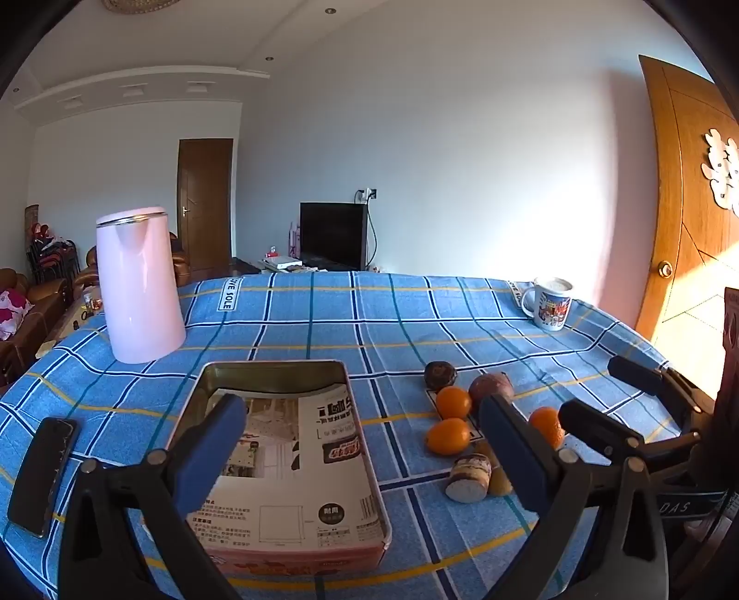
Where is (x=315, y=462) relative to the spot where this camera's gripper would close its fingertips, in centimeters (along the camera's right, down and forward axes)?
(-3.9, 8.9, 8.2)

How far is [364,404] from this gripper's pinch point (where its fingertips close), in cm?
17.4

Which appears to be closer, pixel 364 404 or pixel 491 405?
pixel 491 405

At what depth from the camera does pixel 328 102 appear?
1.90 metres

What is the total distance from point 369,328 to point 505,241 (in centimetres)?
110.9

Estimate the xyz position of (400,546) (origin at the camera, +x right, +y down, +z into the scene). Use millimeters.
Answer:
(27, 158, 144)

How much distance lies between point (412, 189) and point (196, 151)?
11.887 ft

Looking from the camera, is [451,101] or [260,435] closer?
[260,435]

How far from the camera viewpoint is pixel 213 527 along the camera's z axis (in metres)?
0.14

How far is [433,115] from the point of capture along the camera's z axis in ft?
4.25

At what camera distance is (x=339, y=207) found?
1.82 meters

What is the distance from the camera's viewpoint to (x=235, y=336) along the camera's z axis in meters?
0.41

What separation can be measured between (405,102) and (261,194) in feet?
7.56

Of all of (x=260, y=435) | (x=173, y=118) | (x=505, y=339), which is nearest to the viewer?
(x=260, y=435)

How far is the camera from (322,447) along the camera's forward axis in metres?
0.23

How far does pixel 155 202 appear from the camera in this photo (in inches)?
118.33

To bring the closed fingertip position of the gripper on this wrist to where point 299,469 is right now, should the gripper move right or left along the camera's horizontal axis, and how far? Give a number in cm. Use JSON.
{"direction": "left", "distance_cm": 5.0}

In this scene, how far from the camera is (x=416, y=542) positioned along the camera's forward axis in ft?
0.48

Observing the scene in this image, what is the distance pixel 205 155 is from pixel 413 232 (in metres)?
3.69

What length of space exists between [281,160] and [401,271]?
1980mm

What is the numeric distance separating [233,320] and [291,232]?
223.9 cm

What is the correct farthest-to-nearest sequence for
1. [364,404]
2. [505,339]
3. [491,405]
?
[505,339]
[364,404]
[491,405]

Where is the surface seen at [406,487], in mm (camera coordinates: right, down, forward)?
(36, 137, 194)

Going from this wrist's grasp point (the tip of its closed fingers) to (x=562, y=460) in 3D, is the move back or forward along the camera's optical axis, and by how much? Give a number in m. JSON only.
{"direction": "back", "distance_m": 0.072}

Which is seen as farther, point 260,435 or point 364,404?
point 364,404

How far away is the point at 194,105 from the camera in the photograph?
108.91 inches

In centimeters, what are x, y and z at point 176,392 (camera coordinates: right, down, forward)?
(-21.6, 9.0, 27.0)
